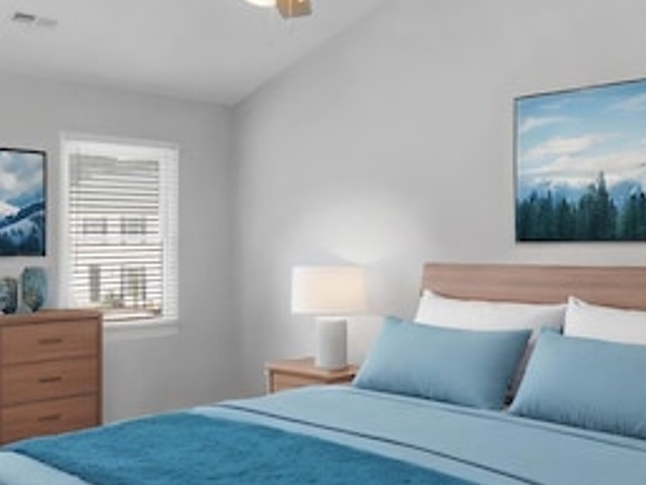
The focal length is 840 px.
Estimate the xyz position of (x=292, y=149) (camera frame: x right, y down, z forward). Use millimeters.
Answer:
(-191, -616, 5569)

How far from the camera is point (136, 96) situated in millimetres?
5627

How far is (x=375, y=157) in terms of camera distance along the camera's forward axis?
16.4ft

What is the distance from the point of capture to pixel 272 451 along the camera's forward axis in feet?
9.27

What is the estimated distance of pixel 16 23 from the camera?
452 centimetres

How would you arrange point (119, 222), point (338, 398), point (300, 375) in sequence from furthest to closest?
point (119, 222)
point (300, 375)
point (338, 398)

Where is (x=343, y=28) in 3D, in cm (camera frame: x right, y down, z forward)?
(13, -132, 517)

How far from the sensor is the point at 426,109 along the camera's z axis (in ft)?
15.4

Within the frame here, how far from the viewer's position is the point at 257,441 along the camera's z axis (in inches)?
116

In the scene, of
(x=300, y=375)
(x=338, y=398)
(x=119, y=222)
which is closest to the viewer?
(x=338, y=398)

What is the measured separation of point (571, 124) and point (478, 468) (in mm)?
2034

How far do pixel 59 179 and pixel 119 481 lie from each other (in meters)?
3.14

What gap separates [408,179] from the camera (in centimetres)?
480

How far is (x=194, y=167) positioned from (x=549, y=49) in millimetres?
2750

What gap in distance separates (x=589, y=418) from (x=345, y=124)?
105 inches

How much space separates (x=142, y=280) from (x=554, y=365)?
10.9 ft

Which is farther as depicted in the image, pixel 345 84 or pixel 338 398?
pixel 345 84

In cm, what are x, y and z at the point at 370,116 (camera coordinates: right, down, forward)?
(29, -75, 501)

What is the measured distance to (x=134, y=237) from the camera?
18.9 ft

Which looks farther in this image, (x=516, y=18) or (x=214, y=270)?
(x=214, y=270)

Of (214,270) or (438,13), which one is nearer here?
(438,13)

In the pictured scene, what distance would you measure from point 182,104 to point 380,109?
160 cm

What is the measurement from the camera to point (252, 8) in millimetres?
4725
